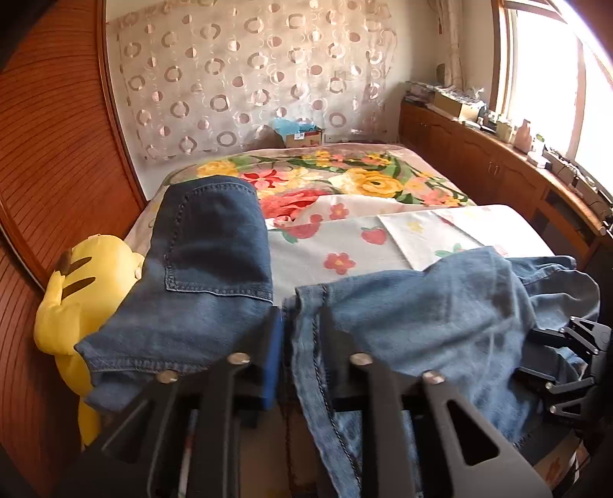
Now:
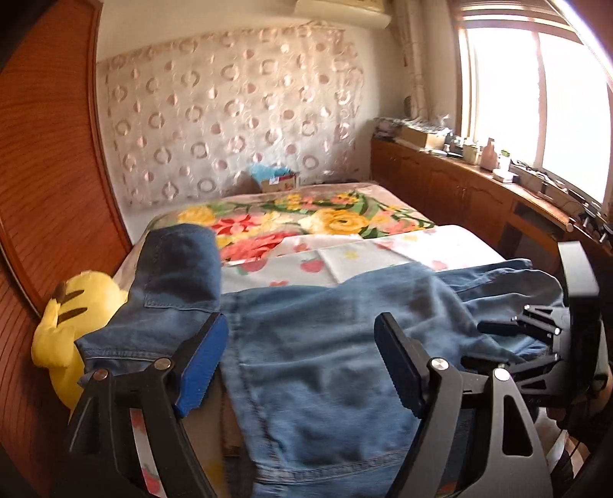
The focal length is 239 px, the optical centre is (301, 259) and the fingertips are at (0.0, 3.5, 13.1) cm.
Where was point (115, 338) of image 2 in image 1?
[128, 343]
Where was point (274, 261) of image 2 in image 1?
[327, 227]
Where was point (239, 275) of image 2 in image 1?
[288, 243]
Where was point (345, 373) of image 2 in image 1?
[440, 385]
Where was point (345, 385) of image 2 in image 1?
[441, 400]
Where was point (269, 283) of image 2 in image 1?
[326, 255]
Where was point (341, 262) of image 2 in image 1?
[406, 234]
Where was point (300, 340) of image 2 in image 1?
[394, 347]
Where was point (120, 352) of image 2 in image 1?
[137, 362]
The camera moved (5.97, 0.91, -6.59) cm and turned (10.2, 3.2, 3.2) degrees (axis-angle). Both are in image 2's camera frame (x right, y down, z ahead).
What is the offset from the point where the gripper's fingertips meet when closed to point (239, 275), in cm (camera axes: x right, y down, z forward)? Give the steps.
Match in image 1: (288, 243)
Lens distortion: small
Corrected for the turn = (288, 243) rotated by (-10.2, -3.2, -3.2) degrees = (275, 287)
Parallax in x = 275 - 239 = 36 px
Pixels from centre = 275 - 301 = -26 px
Depth = (focal length * move right - pixels from centre * move ahead) / parallax = (239 * 5.97 - (-26) * (-6.59)) / 36 = (1426.83 - 171.34) / 36 = 1255.49 / 36 = 34.9 cm
Right of the camera = (x - centre x) * depth / focal length = (239 - 301) * 34.9 / 239 = -9.1 cm
Down from the camera = (y - centre y) * depth / focal length = (275 - 259) * 34.9 / 239 = 2.3 cm
From the fingertips = (right, down, depth) - fingertips = (-9.1, 2.3, 34.9) - (0.0, 3.5, 13.1) = (-9.1, -1.2, 21.8) cm
Would closing now pinch that exact spot? no
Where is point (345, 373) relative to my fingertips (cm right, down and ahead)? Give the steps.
Match in image 1: (440, 385)
Lens distortion: too large to triangulate
Estimated depth: about 18.7 cm
Right of the camera: about 3.8 cm
Down from the camera: about 9.8 cm
From the fingertips = (right, down, depth) - fingertips = (3.8, 9.8, 18.7) - (0.0, 3.5, 13.1) = (3.8, 6.3, 5.6) cm
Would closing now pinch that exact spot? no
